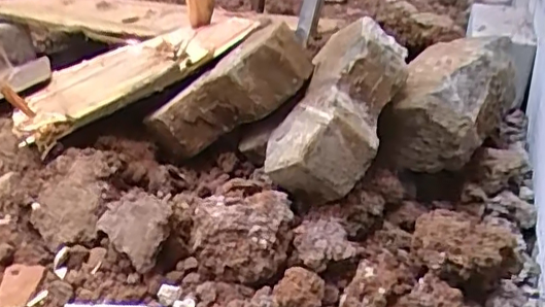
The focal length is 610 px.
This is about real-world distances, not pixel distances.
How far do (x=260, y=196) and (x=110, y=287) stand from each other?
15.9cm

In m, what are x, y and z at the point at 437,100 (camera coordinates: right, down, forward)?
(0.171, -0.055, 0.639)

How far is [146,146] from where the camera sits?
27.08 inches

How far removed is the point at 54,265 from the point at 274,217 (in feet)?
0.722

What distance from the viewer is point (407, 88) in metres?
0.647

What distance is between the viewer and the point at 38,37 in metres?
1.352

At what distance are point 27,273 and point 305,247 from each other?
268mm

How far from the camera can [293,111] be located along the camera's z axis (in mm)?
622

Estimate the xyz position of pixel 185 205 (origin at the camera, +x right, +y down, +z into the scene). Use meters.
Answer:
(-0.093, 0.056, 0.654)

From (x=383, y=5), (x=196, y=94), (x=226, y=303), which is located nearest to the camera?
(x=226, y=303)

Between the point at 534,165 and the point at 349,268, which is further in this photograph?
the point at 534,165

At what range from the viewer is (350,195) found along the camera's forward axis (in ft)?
1.921

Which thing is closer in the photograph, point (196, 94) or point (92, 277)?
point (92, 277)

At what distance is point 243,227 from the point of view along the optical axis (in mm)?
531

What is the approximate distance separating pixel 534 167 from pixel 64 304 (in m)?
0.539

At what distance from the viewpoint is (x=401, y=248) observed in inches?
23.70

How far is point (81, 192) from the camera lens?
1.999 feet

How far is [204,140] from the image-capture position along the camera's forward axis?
2.269 ft

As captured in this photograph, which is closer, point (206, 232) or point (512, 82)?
point (206, 232)

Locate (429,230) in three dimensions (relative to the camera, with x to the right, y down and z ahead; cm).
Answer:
(14.0, 6.9, 54.9)

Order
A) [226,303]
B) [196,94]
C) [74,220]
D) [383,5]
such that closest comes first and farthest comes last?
[226,303] → [74,220] → [196,94] → [383,5]

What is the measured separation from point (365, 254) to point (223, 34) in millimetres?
367

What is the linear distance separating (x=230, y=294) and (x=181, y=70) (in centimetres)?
27.5
